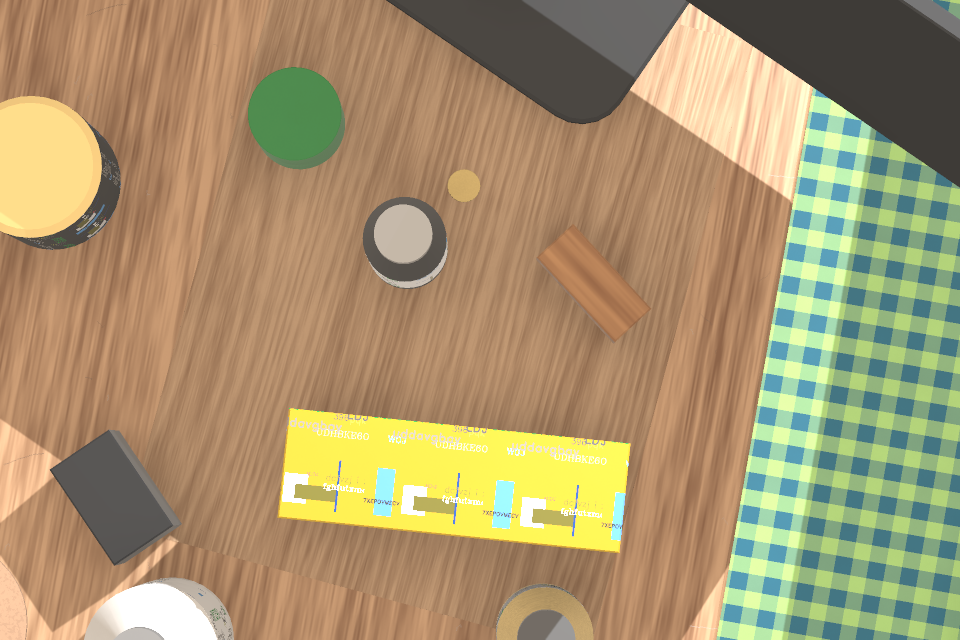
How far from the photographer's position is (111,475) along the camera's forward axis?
191.6 cm

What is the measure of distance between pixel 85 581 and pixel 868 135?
3.532 feet

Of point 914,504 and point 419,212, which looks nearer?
point 419,212

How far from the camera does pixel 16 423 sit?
197.6cm

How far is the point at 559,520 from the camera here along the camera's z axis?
5.790 feet

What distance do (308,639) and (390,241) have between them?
9.92 inches

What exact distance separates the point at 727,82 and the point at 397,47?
183 millimetres

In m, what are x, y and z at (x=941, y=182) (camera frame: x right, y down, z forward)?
(0.367, -0.109, 2.865)

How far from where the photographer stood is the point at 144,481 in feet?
6.302

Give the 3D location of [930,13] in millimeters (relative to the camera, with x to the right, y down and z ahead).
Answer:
(191, -130, 1530)

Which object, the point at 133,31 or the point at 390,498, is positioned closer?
the point at 390,498

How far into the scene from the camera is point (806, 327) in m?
2.860

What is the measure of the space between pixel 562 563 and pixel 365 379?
0.484 ft

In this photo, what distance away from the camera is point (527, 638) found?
6.107ft

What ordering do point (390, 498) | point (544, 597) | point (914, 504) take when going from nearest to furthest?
point (390, 498)
point (544, 597)
point (914, 504)

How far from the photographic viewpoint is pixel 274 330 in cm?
197.8

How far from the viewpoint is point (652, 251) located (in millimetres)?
1980
